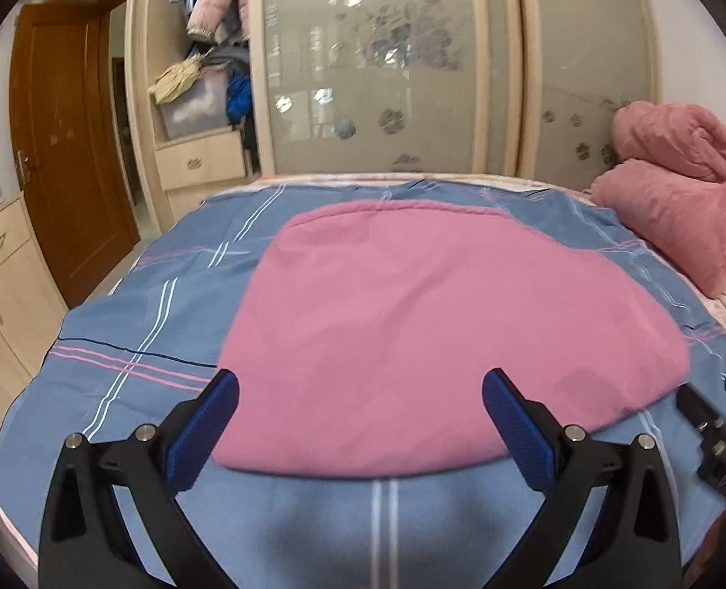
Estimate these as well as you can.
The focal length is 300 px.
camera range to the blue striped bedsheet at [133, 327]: 31.8 cm.
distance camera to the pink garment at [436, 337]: 23.2 cm.
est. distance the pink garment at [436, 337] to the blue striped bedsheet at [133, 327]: 38.3 cm.
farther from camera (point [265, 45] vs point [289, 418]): Point [265, 45].
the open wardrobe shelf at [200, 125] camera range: 89.9 cm.
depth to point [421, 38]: 68.5 cm.
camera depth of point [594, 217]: 64.3 cm.
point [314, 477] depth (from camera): 19.0 cm.
